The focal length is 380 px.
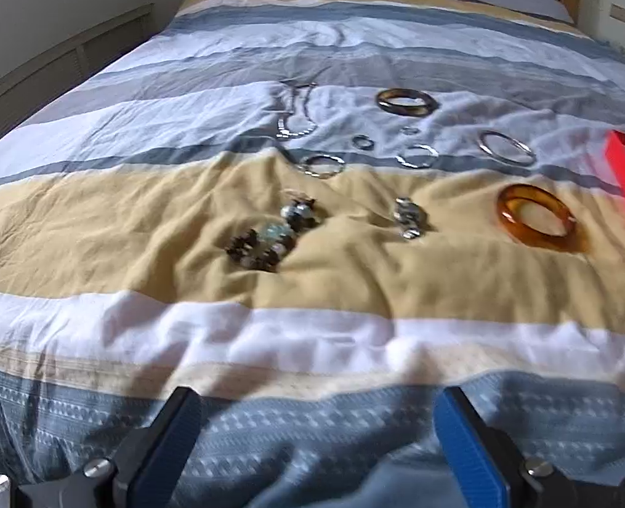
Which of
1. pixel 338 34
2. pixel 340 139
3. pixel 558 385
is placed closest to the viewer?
pixel 558 385

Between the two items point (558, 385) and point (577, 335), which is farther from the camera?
point (577, 335)

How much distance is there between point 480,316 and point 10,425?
13.68 inches

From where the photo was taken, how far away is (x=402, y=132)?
38.7 cm

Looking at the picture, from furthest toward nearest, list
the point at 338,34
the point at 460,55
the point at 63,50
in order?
the point at 63,50 → the point at 338,34 → the point at 460,55

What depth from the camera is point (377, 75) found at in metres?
0.521

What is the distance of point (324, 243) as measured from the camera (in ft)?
0.870

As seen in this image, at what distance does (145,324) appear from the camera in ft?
0.755

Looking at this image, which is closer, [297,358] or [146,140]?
[297,358]

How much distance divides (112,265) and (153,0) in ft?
7.309

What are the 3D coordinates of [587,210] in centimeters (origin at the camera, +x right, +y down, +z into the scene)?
(26.0, -4.8, 29.0)

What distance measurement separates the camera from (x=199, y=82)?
56.3cm

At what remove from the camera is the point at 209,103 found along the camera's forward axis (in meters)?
0.480

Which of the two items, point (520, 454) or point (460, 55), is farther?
point (460, 55)

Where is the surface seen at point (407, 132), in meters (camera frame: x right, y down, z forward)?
(0.101, -0.132, 0.386)

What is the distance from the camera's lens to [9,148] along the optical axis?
1.637ft

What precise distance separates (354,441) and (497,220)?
21.0cm

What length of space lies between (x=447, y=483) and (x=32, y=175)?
550 mm

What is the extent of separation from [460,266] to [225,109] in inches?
13.97

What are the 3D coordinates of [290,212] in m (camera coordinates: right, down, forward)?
(-0.017, -0.032, 0.288)

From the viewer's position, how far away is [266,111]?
1.423ft

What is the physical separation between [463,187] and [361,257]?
0.133 meters

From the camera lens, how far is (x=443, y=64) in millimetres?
572
